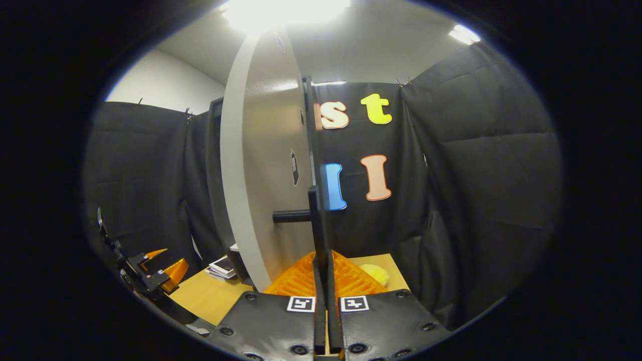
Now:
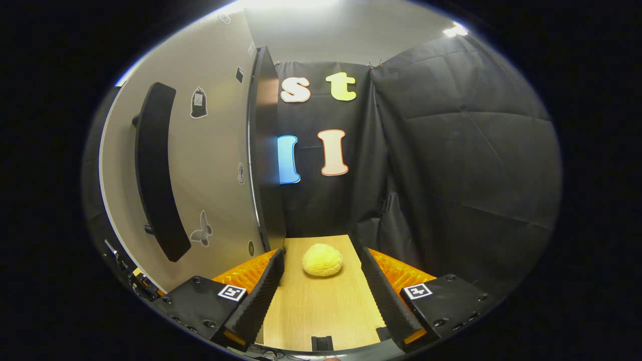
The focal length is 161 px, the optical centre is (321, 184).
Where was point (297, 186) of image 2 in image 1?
[344, 212]
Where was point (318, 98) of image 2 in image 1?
[356, 123]
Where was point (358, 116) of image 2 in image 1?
[396, 139]
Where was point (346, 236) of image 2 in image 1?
[388, 255]
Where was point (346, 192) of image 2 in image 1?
[389, 215]
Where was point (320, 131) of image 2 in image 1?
[363, 157]
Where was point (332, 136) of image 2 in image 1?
[375, 161]
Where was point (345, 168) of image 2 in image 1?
[388, 193]
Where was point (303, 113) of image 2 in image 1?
[344, 139]
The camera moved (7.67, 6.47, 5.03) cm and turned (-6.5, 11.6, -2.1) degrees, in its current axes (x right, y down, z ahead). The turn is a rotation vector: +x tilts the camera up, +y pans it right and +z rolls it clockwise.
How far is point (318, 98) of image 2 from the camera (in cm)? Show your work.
Match in image 1: (356, 123)
Lens distortion: too large to triangulate
Depth ≈ 87.7 cm
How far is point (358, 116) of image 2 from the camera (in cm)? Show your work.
Match in image 1: (396, 139)
Lens distortion: too large to triangulate
Depth ≈ 92.8 cm
